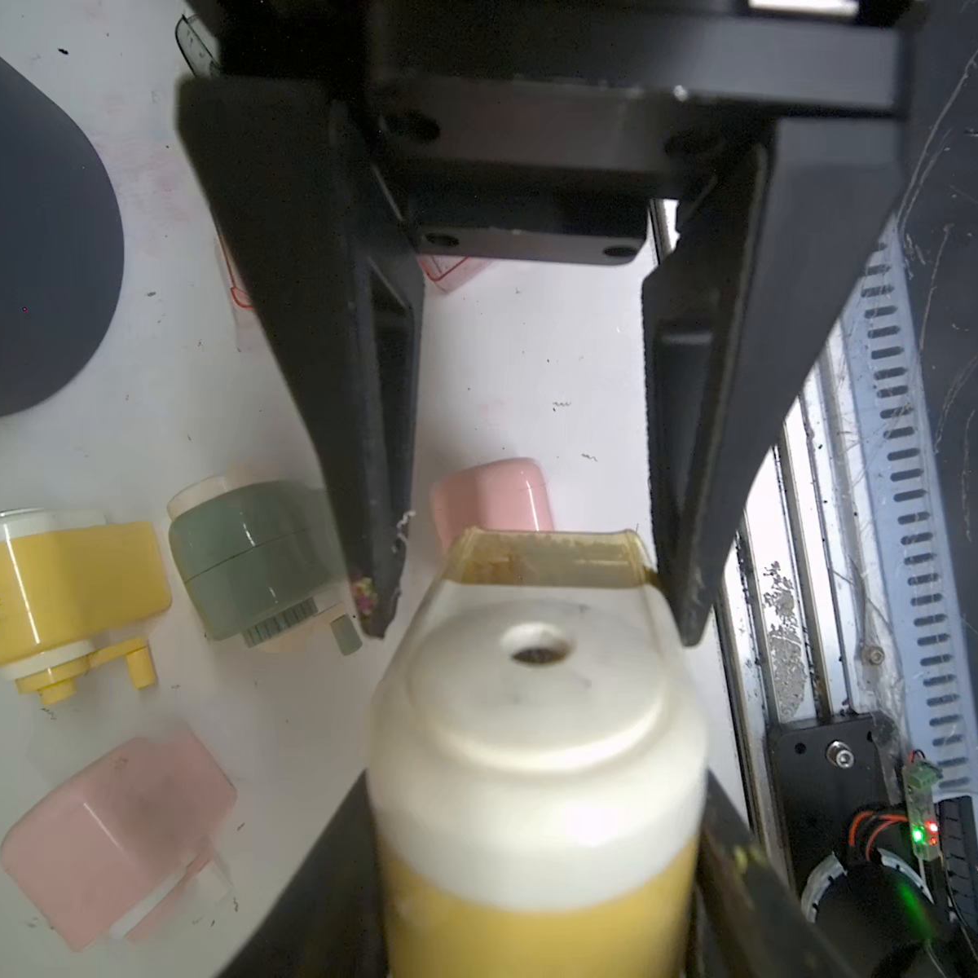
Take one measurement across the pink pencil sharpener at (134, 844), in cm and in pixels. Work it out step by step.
Actual size: about 7.6 cm
Opposite edges: (76, 774), (179, 898)
Apparent size = sqrt((179 - 76)^2 + (898 - 774)^2) = 161 px
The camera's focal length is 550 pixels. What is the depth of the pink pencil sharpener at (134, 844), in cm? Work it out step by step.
Distance from the camera = focal length * actual size / apparent size = 550 * 7.6 / 161 = 26.0 cm
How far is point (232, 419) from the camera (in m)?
0.320
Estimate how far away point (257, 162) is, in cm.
6.9
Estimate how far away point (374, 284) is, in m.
0.086
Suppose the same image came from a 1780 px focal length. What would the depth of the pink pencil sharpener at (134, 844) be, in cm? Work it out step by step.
Distance from the camera = focal length * actual size / apparent size = 1780 * 7.6 / 161 = 84.0 cm
